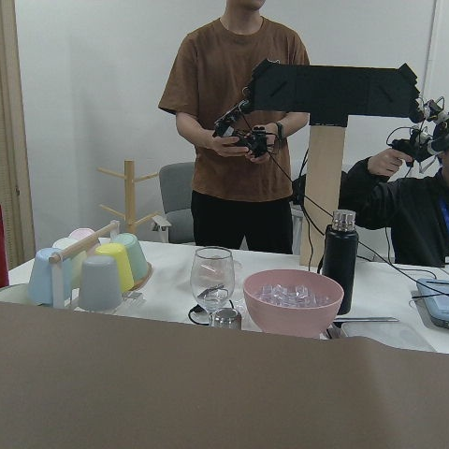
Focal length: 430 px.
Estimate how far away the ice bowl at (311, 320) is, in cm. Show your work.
Physical span ≈ 17.5 cm
Edge pixels: (244, 296), (339, 308)
Span in the image = √((339 - 244)² + (308 - 296)²) = 96 px
Depth = focal length × physical span / span in the image = 430 × 17.5 / 96 = 78.4 cm
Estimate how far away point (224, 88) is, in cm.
153.1
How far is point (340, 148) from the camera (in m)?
1.162
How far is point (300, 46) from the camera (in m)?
1.546
